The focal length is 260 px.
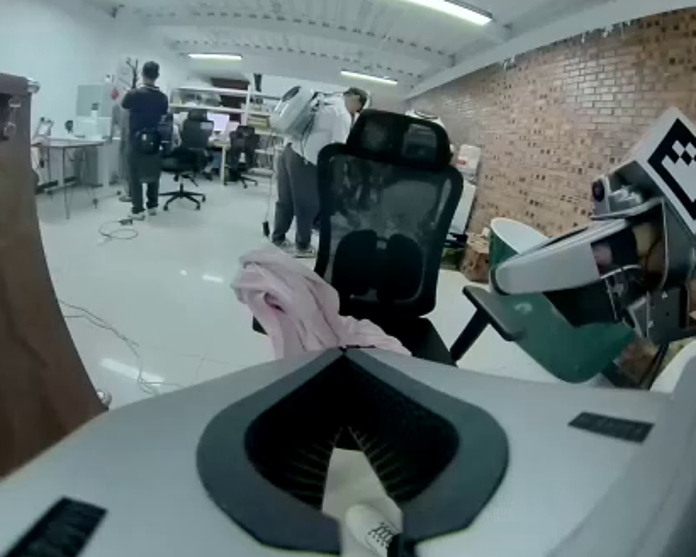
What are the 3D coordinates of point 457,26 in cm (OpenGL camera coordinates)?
(152.0, 325.1, -220.6)

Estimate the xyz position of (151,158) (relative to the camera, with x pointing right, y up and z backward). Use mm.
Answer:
(-1965, 1085, -1975)

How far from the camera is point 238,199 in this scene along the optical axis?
11.224 ft

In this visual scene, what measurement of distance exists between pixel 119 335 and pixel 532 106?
3.79 m

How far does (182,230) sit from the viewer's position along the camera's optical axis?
2203 mm

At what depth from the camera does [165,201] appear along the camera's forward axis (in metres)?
2.70

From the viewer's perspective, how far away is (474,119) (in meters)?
2.88

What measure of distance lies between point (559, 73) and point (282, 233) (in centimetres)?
309.1

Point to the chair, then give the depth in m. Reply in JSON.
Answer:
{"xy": [391, 213], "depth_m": 0.817}

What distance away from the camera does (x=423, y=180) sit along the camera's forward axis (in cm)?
78.5

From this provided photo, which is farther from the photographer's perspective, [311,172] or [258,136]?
[258,136]

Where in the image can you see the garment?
(301, 296)

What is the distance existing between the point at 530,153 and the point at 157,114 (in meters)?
3.77

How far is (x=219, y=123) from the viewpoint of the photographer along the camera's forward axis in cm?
400.3

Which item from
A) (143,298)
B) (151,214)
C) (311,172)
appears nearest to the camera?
(143,298)

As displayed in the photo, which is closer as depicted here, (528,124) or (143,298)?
(143,298)

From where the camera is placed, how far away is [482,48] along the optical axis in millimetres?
2459

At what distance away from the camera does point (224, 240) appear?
2.22 metres

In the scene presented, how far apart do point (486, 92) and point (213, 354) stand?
3.98 m
